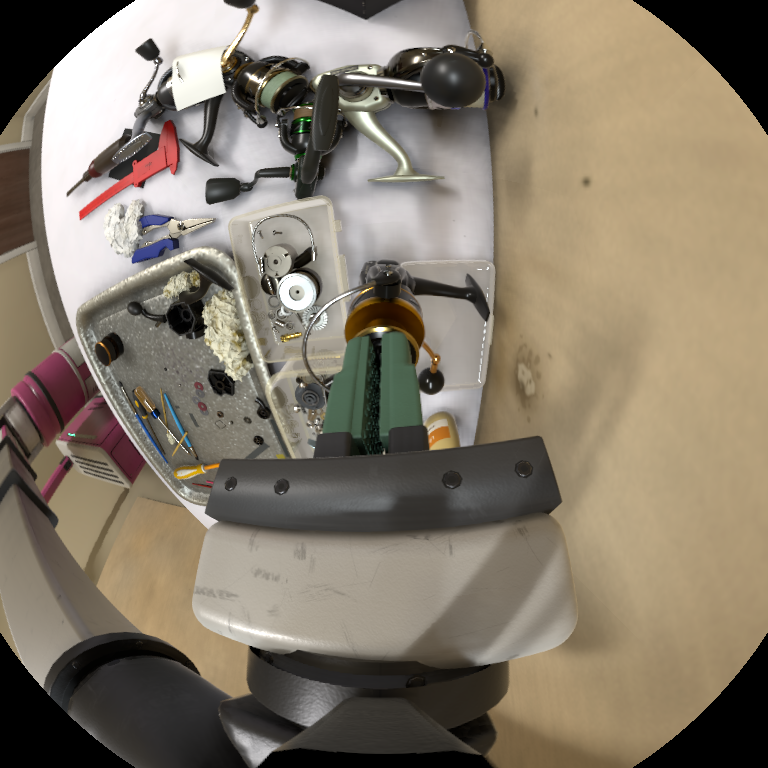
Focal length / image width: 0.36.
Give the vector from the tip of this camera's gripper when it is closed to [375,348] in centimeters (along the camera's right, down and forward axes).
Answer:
(-0.3, -0.7, -0.8)

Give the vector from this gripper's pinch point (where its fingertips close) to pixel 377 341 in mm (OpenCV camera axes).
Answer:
(-3, -11, -7)

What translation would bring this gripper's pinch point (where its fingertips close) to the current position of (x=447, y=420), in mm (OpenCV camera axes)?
(68, 47, 154)

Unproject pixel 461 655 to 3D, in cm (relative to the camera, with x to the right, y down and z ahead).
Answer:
(1.5, 5.1, 3.2)

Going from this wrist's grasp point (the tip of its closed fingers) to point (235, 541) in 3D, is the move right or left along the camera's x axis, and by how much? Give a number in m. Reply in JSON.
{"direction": "left", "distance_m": 0.037}

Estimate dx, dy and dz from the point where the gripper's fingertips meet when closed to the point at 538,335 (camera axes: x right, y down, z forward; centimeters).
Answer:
(9.9, -2.2, 2.4)

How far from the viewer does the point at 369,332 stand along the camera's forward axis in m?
0.125

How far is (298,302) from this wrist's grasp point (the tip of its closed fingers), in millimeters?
115

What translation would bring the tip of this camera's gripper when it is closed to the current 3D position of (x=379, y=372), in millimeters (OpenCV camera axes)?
(-2, 3, -3)

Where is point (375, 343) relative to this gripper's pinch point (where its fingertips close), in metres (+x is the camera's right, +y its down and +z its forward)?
(-0.003, -0.010, -0.007)

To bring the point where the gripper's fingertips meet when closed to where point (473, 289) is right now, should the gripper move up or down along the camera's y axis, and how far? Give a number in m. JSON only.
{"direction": "up", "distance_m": 0.061}

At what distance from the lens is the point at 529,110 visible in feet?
0.287

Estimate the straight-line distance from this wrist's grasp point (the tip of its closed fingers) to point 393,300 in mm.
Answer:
34

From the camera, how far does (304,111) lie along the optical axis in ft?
0.388

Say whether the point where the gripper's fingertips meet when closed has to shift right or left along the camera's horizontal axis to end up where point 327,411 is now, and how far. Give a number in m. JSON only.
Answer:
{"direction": "left", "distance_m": 0.019}

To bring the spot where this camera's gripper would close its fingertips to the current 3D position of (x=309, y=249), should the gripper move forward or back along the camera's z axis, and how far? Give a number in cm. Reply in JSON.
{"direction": "forward", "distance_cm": 6.2}

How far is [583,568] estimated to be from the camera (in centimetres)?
9.5

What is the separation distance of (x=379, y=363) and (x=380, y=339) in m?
0.011
